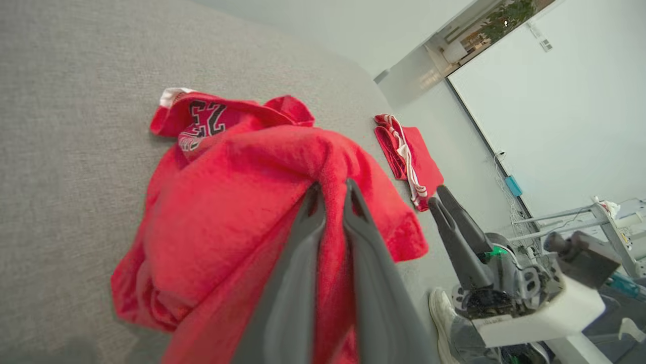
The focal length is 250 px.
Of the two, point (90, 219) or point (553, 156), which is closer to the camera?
point (90, 219)

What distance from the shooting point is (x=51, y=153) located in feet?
0.45

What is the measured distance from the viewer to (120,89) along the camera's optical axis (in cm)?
18.0

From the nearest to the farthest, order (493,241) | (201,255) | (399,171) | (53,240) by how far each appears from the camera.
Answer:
(201,255)
(53,240)
(493,241)
(399,171)

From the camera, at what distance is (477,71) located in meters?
3.06

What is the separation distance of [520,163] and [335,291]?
3.66 metres

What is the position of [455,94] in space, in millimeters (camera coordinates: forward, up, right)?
(3297, 1048, 1788)

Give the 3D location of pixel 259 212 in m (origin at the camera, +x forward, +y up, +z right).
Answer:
(0.092, -0.015, -0.024)

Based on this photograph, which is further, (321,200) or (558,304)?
(558,304)

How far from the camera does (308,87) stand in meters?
0.36

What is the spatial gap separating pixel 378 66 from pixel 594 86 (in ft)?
9.29

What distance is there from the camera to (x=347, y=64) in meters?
0.54

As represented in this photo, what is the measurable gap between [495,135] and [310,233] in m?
3.66

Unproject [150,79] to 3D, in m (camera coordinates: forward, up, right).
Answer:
(0.200, 0.078, -0.145)

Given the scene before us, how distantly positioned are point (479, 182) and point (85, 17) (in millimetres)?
2844

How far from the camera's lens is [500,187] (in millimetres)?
2868

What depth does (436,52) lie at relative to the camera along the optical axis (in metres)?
3.62

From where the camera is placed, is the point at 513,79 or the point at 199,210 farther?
the point at 513,79

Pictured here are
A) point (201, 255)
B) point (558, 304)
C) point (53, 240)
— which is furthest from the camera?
point (558, 304)

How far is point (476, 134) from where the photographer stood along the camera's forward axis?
10.238 feet

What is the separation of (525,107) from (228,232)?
3664 millimetres

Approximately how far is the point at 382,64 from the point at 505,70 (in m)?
2.68

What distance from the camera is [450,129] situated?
8.569 feet
